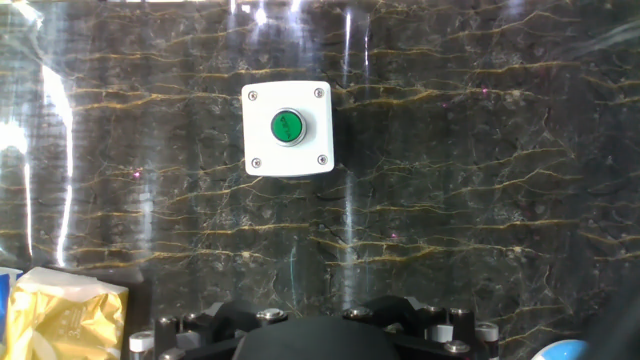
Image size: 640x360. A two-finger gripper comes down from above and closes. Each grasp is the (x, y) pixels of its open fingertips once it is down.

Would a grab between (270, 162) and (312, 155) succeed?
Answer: No

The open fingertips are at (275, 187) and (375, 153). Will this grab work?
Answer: No

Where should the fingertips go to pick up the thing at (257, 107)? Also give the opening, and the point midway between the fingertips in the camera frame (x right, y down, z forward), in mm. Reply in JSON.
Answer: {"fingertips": [[233, 131], [345, 129]], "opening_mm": 90, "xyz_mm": [-27, -37, 365]}

